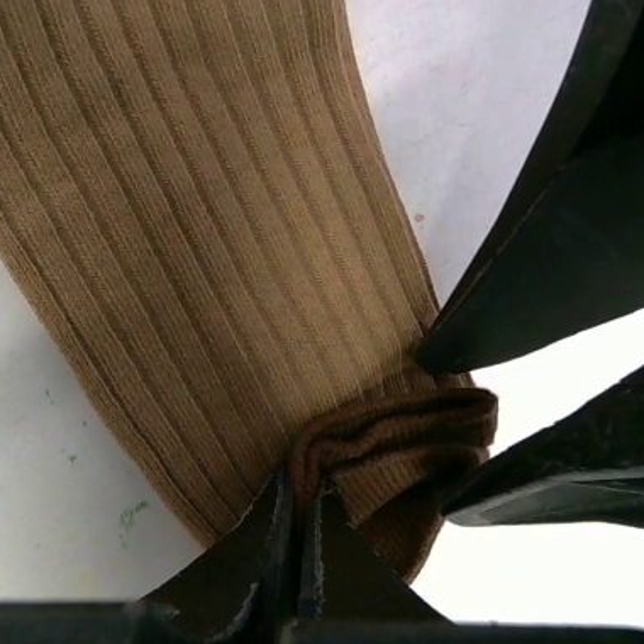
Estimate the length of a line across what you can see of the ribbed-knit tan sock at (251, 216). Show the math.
Real span ≈ 7.8 cm
Opposite edges: (51, 333), (378, 142)
Span in pixels = √((378 − 51)² + (333 − 142)²) = 379 px
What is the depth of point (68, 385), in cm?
12.4
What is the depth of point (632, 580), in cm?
26.9
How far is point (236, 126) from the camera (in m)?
0.126
